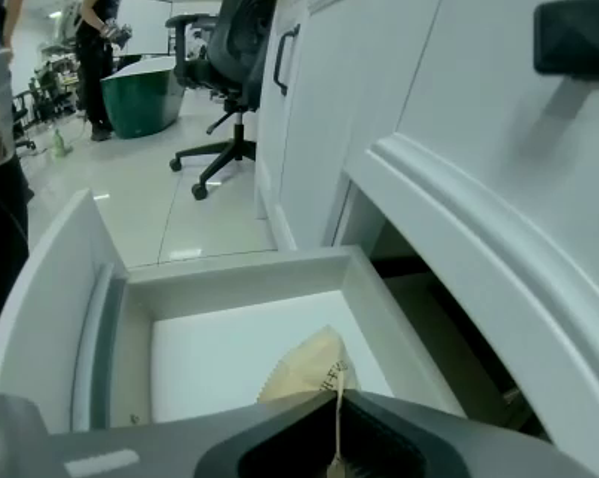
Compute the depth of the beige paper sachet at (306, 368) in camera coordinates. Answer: 109 millimeters
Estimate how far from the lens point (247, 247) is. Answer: 784 millimeters
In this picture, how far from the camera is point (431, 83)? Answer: 96 millimeters
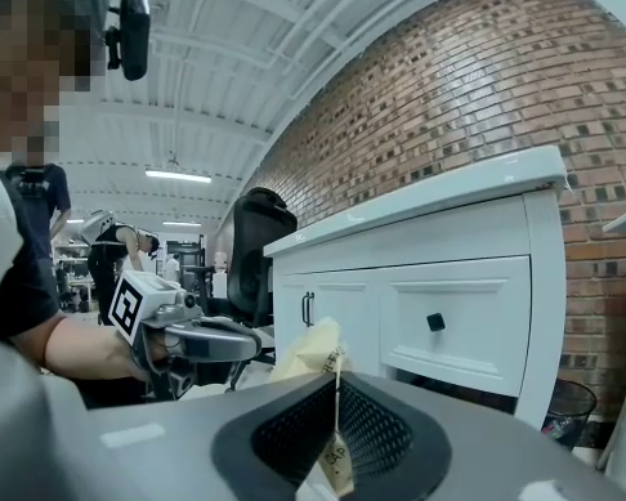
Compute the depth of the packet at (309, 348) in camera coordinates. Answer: 114 millimeters
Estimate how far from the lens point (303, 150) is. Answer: 1774 millimeters
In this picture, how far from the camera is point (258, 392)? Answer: 69 millimeters
